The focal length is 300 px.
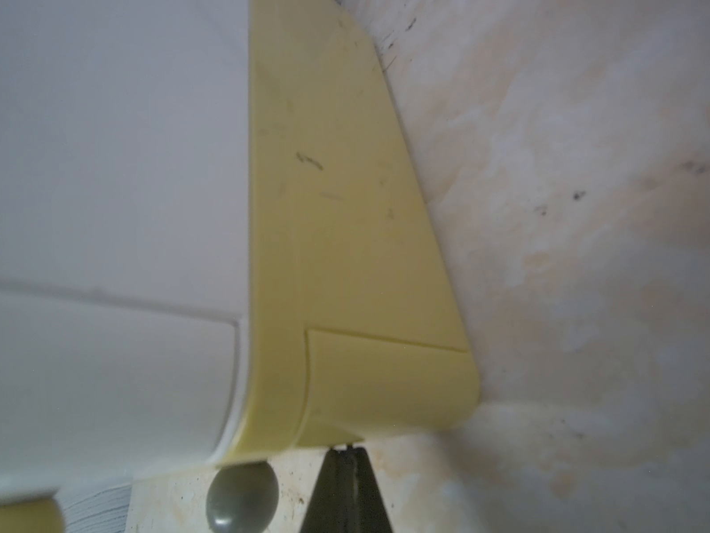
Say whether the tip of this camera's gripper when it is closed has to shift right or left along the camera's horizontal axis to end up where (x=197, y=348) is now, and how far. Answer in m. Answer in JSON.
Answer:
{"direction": "left", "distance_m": 0.022}

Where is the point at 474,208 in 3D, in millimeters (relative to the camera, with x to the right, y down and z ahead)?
(42, -18, 107)

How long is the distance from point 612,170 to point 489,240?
0.109 feet

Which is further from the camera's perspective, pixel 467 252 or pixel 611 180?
pixel 467 252

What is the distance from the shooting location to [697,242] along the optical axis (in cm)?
6.6

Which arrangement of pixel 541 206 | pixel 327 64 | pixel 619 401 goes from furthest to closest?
pixel 327 64, pixel 541 206, pixel 619 401

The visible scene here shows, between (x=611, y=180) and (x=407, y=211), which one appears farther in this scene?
(x=407, y=211)

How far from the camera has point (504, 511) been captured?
0.080 m

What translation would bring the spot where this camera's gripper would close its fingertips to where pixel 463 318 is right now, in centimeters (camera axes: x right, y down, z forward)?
(3.9, -3.9, 0.8)

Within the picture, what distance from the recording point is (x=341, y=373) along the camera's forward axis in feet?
0.195

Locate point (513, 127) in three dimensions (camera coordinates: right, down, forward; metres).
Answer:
(0.052, -0.043, 0.103)

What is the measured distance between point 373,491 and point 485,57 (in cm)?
13.9

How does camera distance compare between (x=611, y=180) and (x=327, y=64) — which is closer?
(x=611, y=180)

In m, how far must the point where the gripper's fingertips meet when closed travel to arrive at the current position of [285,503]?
0.089

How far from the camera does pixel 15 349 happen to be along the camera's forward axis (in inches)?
1.31

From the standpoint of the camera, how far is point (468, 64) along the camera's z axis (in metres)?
0.123

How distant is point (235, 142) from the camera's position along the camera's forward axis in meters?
0.067

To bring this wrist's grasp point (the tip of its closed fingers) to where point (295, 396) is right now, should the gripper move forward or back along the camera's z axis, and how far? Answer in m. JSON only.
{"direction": "back", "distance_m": 0.040}

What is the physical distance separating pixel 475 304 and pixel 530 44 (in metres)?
0.083

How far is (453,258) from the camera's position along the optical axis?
108mm

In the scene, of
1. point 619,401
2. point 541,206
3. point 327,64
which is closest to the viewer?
point 619,401

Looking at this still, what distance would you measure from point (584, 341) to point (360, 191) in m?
0.070

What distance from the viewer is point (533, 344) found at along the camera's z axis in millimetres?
84

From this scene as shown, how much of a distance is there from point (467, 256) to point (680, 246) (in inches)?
1.93

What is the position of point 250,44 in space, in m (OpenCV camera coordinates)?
(-0.030, -0.060, 0.088)

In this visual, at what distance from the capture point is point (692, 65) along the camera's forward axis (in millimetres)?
73

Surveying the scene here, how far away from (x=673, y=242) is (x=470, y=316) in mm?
49
